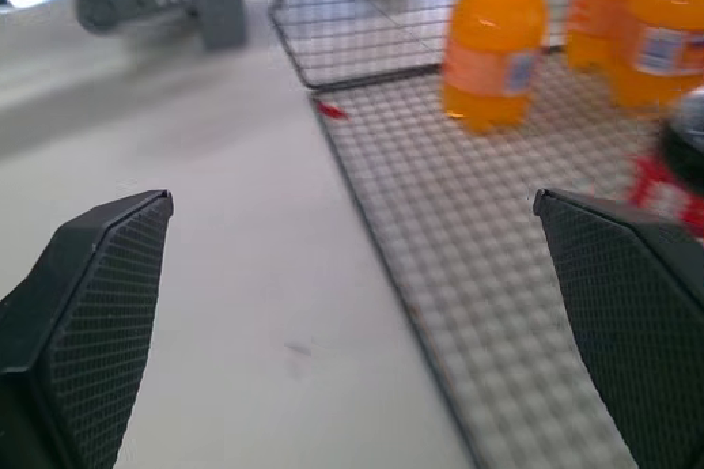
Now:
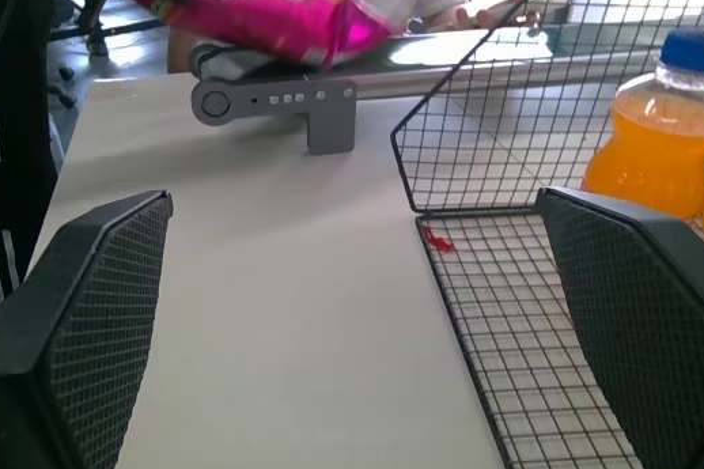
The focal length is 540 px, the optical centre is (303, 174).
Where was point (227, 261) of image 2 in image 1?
[134, 159]
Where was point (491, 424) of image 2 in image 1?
[379, 249]
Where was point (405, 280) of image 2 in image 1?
[302, 148]
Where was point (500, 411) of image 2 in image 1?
[387, 237]
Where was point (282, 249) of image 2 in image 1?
[185, 140]
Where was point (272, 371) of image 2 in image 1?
[184, 242]
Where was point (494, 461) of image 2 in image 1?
[381, 276]
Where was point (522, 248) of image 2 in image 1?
[407, 105]
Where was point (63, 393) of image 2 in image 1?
on the gripper
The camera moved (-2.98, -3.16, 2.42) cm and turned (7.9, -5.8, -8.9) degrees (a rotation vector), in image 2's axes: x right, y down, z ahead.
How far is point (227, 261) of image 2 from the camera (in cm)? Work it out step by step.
Same point in image 1: (134, 159)
Lens distortion: small
With the camera's turn undone = (134, 159) rotated by (-7.9, 5.8, 8.9) degrees = (190, 212)
Shift in y = 212 - 261 = -49 px
Pixels from centre = 212 - 174 = 38 px
Depth = (focal length × move down - pixels from centre × move ahead) / shift = (540 × (-3.16) - 38 × 2.42) / (-49) = (-1706.4 - 91.96) / (-49) = -1798.36 / (-49) = 36.7 cm
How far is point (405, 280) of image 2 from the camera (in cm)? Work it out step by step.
Same point in image 1: (302, 148)
Lens distortion: small
With the camera's turn undone = (302, 148) rotated by (-7.9, 5.8, 8.9) degrees = (355, 227)
Shift in y = 227 - 280 = -53 px
Pixels from centre = 227 - 174 = 53 px
Depth = (focal length × move down - pixels from centre × move ahead) / shift = (540 × (-3.16) - 53 × 2.42) / (-53) = (-1706.4 - 128.26) / (-53) = -1834.66 / (-53) = 34.6 cm
